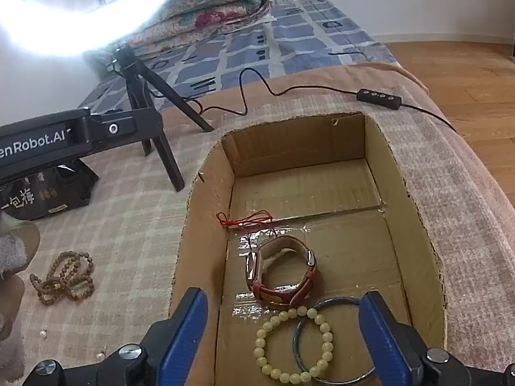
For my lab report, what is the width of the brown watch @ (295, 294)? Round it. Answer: approx. 6 cm
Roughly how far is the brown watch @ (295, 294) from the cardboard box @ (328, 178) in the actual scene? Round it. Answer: approx. 14 cm
